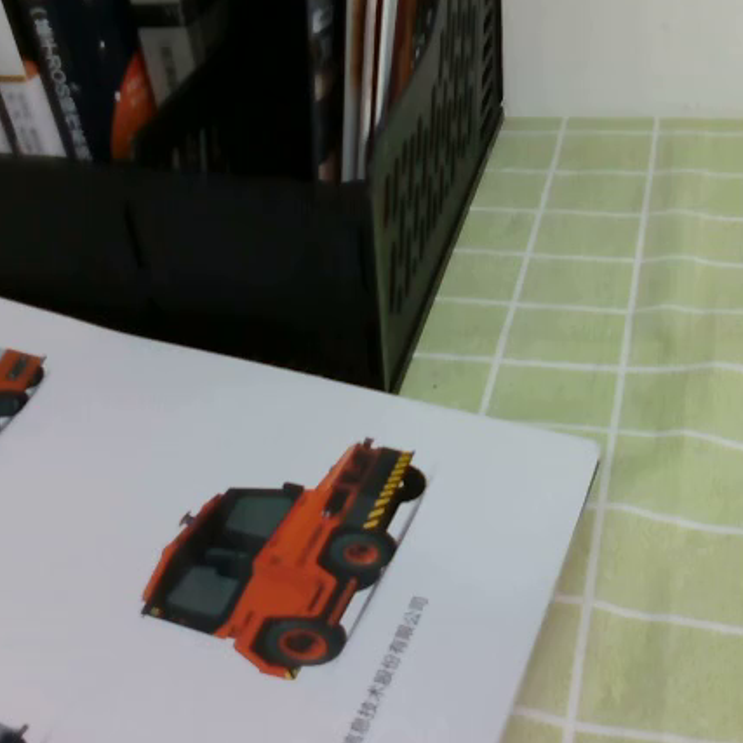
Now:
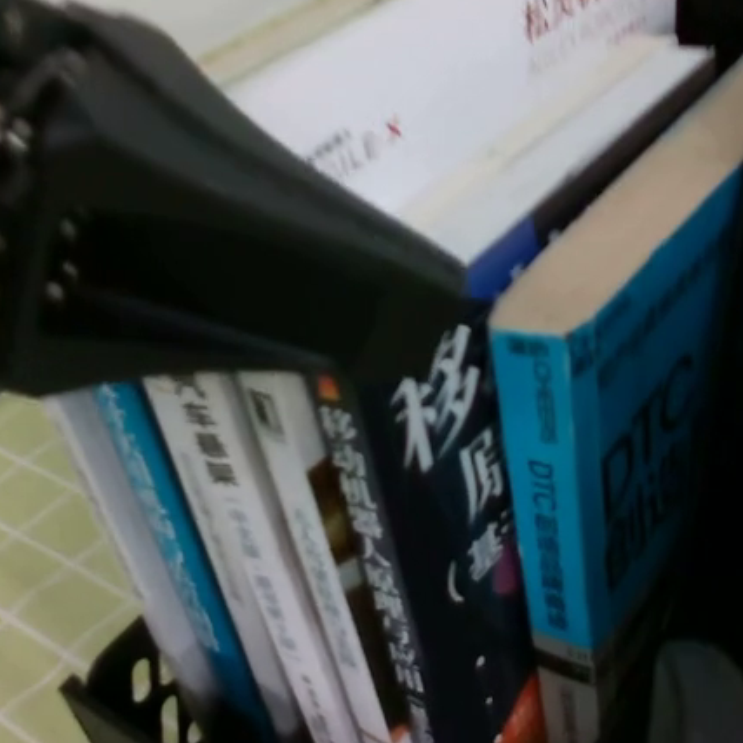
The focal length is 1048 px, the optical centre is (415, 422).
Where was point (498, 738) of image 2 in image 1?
[117, 95]
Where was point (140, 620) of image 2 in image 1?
out of view
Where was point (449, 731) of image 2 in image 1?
[72, 55]
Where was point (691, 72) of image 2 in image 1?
out of view
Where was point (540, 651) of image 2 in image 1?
[136, 7]
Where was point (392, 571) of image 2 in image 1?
out of view
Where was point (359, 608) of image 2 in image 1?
out of view
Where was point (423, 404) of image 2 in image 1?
out of view
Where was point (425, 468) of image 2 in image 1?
out of view
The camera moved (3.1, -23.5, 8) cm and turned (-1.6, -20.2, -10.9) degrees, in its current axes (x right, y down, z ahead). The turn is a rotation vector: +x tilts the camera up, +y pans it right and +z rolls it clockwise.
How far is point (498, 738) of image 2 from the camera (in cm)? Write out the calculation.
Match in image 1: (117, 95)
Lens distortion: small
Corrected for the turn = (117, 95) rotated by (1.6, 20.2, 10.9) degrees = (560, 56)
Disparity in y = 56 - 738 = -682 px
Pixels from centre = 56 - 422 = -366 px
Depth = (focal length * move down - pixels from centre * move ahead) / disparity = (1048 * (-23.5) - (-366) * 8) / (-682) = (-24628 - (-2928)) / (-682) = -21700 / (-682) = 31.8 cm
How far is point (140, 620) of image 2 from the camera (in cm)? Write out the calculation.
Match in image 1: out of view, so can't triangulate
Depth by eye: about 37.9 cm
